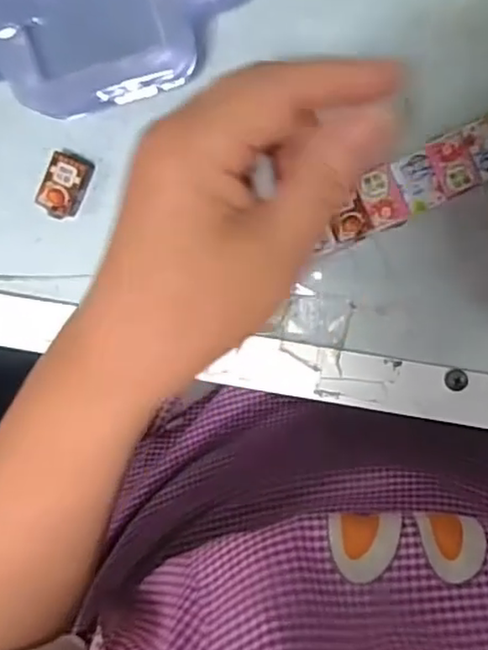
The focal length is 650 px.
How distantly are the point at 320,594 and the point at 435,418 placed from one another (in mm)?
102

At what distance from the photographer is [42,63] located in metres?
0.272

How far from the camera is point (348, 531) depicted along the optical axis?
0.743ft

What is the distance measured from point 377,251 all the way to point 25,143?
6.54 inches

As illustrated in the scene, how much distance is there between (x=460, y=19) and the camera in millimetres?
261

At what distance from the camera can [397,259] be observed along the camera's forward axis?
277 mm

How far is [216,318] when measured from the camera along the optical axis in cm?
20.3

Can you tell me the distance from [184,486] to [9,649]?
0.119 m

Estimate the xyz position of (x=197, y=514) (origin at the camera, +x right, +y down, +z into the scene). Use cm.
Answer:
(-2.2, 9.7, 34.2)

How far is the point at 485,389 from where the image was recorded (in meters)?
0.279

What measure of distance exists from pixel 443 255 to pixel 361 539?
0.405 ft

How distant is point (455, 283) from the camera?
0.896 feet

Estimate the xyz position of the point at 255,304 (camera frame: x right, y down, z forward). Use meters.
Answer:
(0.005, -0.007, 0.206)

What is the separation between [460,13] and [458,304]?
124 mm

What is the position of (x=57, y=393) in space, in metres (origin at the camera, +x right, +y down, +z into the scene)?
(-0.060, 0.022, 0.221)

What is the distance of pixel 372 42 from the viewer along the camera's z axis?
0.876 feet

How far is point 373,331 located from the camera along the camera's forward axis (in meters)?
0.285

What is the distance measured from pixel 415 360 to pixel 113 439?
13.5 centimetres
